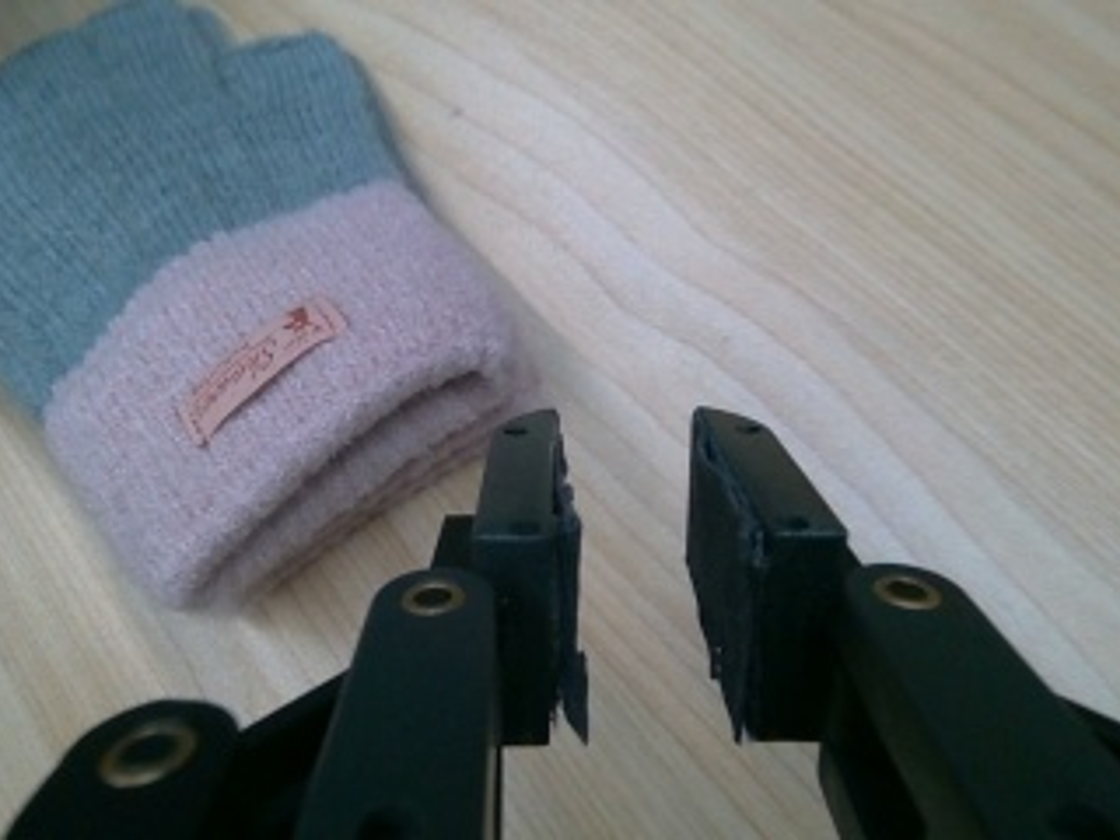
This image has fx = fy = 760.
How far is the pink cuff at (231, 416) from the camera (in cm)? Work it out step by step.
Physical size: about 8.6 cm
Edge pixels: (88, 509), (476, 259)
Apparent size = sqrt((476 - 88)^2 + (509 - 259)^2) = 462 px
Depth = focal length * physical size / apparent size = 760 * 8.6 / 462 = 14.1 cm
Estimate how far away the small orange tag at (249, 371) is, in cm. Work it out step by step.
Physical size: about 3.4 cm
Edge pixels: (183, 426), (330, 307)
Apparent size = sqrt((330 - 183)^2 + (426 - 307)^2) = 189 px
Depth = focal length * physical size / apparent size = 760 * 3.4 / 189 = 13.7 cm
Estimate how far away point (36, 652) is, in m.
0.149
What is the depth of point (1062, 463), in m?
0.158
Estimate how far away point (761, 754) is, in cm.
14.0
